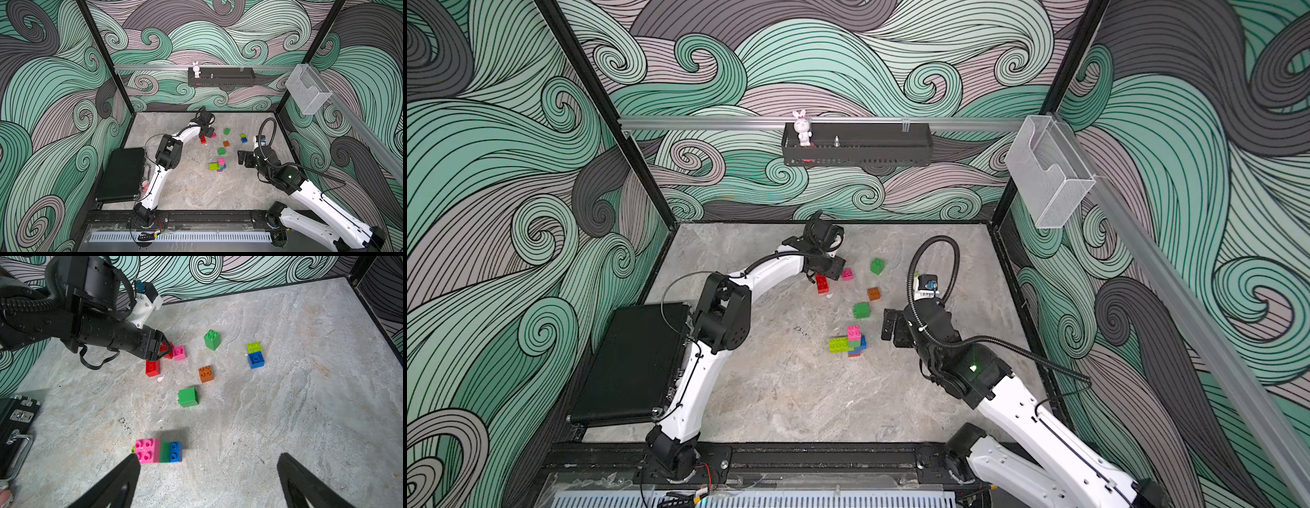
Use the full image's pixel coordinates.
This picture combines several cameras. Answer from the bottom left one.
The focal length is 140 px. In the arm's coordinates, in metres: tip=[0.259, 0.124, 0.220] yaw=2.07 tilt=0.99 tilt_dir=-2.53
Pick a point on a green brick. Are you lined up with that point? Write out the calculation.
Green brick: pixel (188, 397)
Going straight down, the gripper lands at: (225, 464)
Offset right in the picture ≈ -0.076 m
Offset up in the picture ≈ 0.129 m
Picture right, in the arm's axes = (cos(yaw), sin(yaw)) = (cos(2.07), sin(2.07)) = (-0.479, 0.878)
Picture up, in the arm's axes = (-sin(yaw), cos(yaw)) = (-0.878, -0.479)
Move = offset right × picture right + offset up × picture up = -0.076 × (-0.479, 0.878) + 0.129 × (-0.878, -0.479) = (-0.077, -0.129) m
Goal = tip + move = (0.259, 0.124) + (-0.077, -0.129) = (0.182, -0.005) m
Length of the move = √((-0.077)² + (-0.129)²) = 0.150 m
Lined up (within 0.02 m)? 0.150 ≥ 0.02, so no
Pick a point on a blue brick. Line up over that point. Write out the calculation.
Blue brick: pixel (256, 360)
Going straight down, the gripper lands at: (225, 464)
Offset right in the picture ≈ 0.094 m
Offset up in the picture ≈ 0.215 m
Picture right, in the arm's axes = (cos(yaw), sin(yaw)) = (cos(2.07), sin(2.07)) = (-0.479, 0.878)
Picture up, in the arm's axes = (-sin(yaw), cos(yaw)) = (-0.878, -0.479)
Move = offset right × picture right + offset up × picture up = 0.094 × (-0.479, 0.878) + 0.215 × (-0.878, -0.479) = (-0.234, -0.020) m
Goal = tip + move = (0.259, 0.124) + (-0.234, -0.020) = (0.025, 0.104) m
Length of the move = √((-0.234)² + (-0.020)²) = 0.235 m
Lined up already (within 0.02 m)? 0.235 ≥ 0.02, so no
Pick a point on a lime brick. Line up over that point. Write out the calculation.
Lime brick: pixel (254, 347)
Going straight down, the gripper lands at: (225, 464)
Offset right in the picture ≈ 0.095 m
Offset up in the picture ≈ 0.255 m
Picture right, in the arm's axes = (cos(yaw), sin(yaw)) = (cos(2.07), sin(2.07)) = (-0.479, 0.878)
Picture up, in the arm's axes = (-sin(yaw), cos(yaw)) = (-0.878, -0.479)
Move = offset right × picture right + offset up × picture up = 0.095 × (-0.479, 0.878) + 0.255 × (-0.878, -0.479) = (-0.269, -0.039) m
Goal = tip + move = (0.259, 0.124) + (-0.269, -0.039) = (-0.010, 0.085) m
Length of the move = √((-0.269)² + (-0.039)²) = 0.272 m
Lined up already (within 0.02 m)? 0.272 ≥ 0.02, so no
